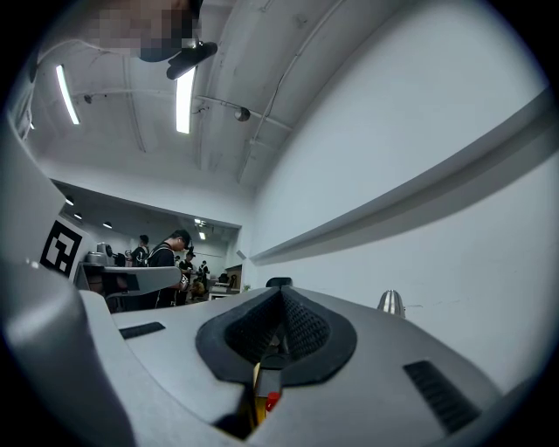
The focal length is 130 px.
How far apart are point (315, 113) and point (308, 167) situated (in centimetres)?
72.7

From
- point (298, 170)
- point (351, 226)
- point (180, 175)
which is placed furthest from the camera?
point (180, 175)

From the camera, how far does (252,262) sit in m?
2.446

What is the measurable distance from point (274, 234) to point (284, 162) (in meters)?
1.003

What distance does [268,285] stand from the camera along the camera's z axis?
4.600ft

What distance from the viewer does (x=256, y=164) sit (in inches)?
95.48

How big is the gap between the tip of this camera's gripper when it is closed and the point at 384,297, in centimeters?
27.3

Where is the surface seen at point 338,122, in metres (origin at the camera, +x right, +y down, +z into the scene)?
(0.471, -0.809, 0.857)

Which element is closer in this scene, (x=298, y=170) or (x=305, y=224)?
(x=305, y=224)

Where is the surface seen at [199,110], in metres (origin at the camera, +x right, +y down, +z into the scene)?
(-1.229, -1.734, 1.466)

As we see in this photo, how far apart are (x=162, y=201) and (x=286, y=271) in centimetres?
269.1

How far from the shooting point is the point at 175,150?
232.1 centimetres

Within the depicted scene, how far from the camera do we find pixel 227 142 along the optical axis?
7.068 feet

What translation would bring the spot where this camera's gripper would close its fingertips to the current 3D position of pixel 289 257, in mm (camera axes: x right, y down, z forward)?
(116, 325, 1337)

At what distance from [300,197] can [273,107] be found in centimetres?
137.1

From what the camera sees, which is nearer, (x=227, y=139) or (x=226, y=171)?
(x=227, y=139)

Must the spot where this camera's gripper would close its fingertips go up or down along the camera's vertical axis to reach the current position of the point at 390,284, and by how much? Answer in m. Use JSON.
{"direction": "down", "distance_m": 0.251}

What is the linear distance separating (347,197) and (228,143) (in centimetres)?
240.8

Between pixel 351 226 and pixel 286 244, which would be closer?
pixel 351 226

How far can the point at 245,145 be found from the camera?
7.275 feet

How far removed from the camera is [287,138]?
1852 millimetres

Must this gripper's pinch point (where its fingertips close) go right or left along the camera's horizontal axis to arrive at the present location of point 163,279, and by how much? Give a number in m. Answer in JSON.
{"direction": "left", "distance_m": 0.131}

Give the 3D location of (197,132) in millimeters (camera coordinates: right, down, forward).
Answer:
(-1550, -1727, 1969)

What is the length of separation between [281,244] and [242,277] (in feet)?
5.097

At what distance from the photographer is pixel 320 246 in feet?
3.429

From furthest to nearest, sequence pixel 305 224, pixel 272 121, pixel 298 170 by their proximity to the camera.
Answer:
pixel 272 121 > pixel 298 170 > pixel 305 224

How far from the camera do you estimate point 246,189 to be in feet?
9.832
